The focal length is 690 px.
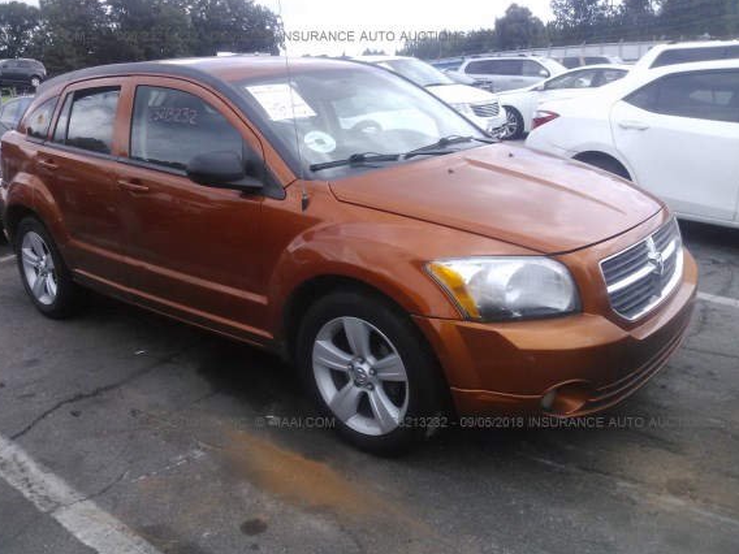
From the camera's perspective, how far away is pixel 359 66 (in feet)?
14.1

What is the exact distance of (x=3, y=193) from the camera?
5152 mm

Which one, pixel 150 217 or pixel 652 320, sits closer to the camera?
pixel 652 320

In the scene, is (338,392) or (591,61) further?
(591,61)

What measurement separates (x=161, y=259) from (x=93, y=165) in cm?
85

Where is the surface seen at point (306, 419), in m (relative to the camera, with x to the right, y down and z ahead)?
(-0.32, 0.72, 3.49)

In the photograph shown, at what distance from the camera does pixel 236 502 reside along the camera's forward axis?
2.85 meters

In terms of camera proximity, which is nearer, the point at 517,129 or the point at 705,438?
the point at 705,438

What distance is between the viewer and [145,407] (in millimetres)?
3671

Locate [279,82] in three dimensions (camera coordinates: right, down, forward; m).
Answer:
(-0.48, -1.04, 3.66)

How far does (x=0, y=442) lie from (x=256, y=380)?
1.32m

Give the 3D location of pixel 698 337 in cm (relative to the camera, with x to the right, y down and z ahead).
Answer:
(198, 36, 419)

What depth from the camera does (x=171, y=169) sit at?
3.69 metres

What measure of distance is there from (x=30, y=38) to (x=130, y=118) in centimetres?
7667

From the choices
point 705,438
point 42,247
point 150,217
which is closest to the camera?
point 705,438

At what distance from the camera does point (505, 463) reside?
3.05 m

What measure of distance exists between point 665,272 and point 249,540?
2.14 metres

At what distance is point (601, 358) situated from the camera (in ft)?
8.74

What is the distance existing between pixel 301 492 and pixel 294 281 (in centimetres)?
91

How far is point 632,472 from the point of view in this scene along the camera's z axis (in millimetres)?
2934

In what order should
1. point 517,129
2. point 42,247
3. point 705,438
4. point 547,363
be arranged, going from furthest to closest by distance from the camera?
point 517,129
point 42,247
point 705,438
point 547,363

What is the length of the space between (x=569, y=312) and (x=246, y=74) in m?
2.13

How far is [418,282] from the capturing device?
8.89 ft
